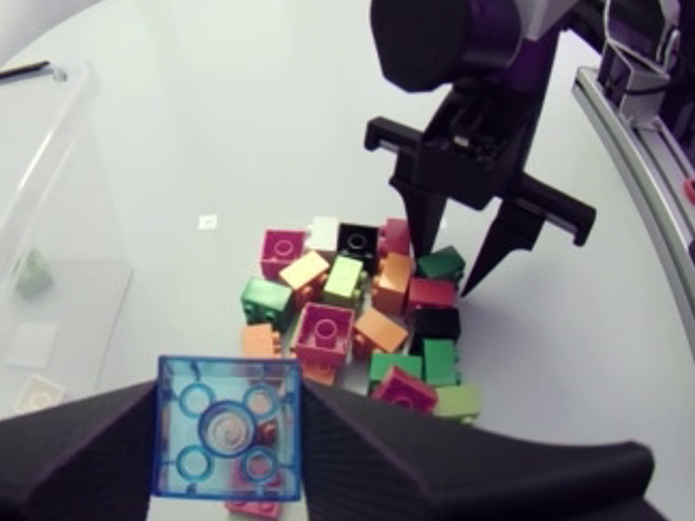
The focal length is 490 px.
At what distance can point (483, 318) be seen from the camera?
0.355 meters

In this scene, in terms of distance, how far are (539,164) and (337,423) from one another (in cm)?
45.1

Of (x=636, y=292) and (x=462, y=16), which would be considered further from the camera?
(x=636, y=292)

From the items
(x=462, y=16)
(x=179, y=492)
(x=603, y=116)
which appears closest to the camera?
(x=179, y=492)

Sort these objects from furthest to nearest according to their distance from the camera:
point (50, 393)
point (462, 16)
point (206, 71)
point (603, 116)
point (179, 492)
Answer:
point (206, 71) > point (603, 116) > point (50, 393) > point (462, 16) > point (179, 492)

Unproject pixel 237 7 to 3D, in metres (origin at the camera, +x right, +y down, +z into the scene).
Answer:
(-0.156, -0.405, 0.687)

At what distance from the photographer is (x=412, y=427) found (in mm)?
68

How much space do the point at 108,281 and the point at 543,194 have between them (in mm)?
302

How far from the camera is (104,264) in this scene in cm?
30.9

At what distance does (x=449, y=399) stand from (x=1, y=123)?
0.357 metres

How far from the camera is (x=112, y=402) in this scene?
76mm

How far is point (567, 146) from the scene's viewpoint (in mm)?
483

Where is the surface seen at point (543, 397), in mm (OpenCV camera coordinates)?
(143, 94, 317)

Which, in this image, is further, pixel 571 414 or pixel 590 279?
pixel 590 279

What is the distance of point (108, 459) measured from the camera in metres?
0.062

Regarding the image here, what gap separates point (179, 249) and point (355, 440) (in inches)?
13.72

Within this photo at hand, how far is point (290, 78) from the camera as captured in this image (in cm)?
54.6

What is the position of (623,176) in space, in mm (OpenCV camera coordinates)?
(299, -85, 454)

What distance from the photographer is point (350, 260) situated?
343mm

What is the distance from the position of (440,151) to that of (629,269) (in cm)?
26.2

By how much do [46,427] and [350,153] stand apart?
0.427 metres

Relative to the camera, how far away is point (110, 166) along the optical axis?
451 millimetres

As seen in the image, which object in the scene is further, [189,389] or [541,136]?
[541,136]
